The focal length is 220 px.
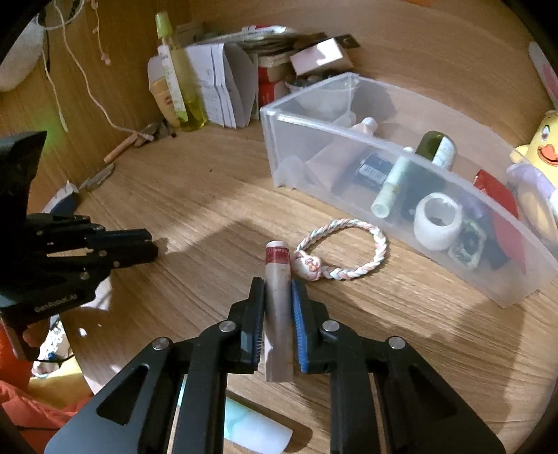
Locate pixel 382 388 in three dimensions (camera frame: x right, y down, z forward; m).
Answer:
(0.038, 0.056, 0.054)

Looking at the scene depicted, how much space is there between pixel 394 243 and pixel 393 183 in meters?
0.054

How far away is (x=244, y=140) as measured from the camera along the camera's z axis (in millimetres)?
263

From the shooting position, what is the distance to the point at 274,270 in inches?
4.79

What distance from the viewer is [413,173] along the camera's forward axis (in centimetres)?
10.1

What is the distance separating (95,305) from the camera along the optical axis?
5.55 inches

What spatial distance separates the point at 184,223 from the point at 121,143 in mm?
300

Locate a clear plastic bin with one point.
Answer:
(453,189)

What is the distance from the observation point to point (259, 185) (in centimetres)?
20.4

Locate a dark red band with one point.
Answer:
[278, 255]

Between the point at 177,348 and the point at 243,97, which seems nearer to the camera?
the point at 177,348

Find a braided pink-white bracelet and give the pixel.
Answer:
(352, 244)

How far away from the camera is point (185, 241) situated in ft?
0.571

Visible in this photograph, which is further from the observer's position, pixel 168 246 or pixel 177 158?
pixel 177 158

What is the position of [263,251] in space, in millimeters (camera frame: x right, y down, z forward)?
(-8, 14, 160)

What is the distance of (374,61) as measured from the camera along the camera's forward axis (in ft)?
0.738

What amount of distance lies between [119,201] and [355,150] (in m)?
0.276

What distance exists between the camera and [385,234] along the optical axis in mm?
155

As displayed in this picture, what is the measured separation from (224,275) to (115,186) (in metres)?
0.247

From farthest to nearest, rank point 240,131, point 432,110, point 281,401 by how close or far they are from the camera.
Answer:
point 240,131
point 432,110
point 281,401
